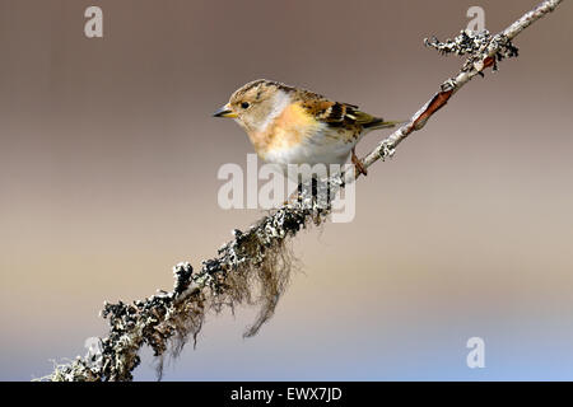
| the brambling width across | 2 inches. |
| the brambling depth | 28 inches. |
